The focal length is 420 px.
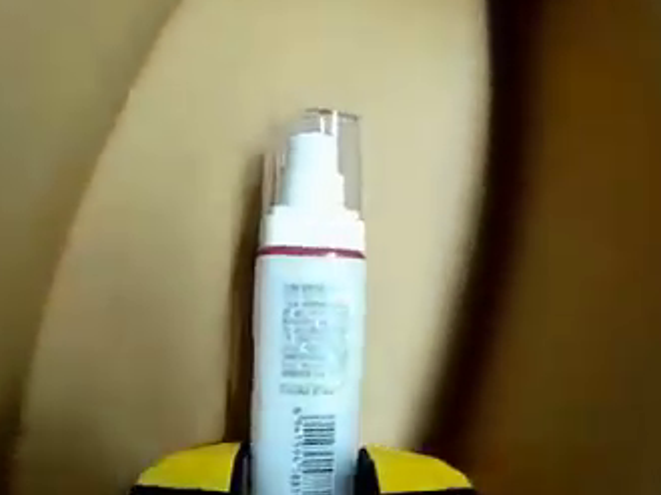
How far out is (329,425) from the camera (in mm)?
107

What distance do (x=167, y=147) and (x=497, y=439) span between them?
0.523 feet

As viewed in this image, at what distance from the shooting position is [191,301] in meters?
0.133

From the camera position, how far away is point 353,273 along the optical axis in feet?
0.373

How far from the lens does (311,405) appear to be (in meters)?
0.106

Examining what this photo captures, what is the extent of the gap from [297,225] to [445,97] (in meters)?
0.098

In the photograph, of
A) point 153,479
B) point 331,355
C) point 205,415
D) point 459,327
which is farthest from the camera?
point 459,327

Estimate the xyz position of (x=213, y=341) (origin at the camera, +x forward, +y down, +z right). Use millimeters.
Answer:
(134, 31, -38)

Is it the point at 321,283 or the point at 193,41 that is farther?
the point at 193,41

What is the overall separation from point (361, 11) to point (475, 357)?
15.1cm

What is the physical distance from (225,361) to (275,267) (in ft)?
0.146

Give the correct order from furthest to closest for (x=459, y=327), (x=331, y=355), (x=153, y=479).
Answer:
(x=459, y=327)
(x=331, y=355)
(x=153, y=479)

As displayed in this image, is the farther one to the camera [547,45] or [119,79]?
[547,45]

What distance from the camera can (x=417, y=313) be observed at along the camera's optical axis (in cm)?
15.0

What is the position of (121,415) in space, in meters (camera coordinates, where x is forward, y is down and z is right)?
(0.123, 0.057, -0.070)

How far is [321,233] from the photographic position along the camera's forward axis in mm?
112

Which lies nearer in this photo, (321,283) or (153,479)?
(153,479)

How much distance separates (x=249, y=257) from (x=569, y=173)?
12.1cm

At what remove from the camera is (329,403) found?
107mm

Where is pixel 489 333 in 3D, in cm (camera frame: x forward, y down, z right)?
(15.4, 3.3, 6.2)

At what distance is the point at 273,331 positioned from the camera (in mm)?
109

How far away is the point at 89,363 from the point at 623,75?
0.210m

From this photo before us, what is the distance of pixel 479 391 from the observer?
0.487 feet
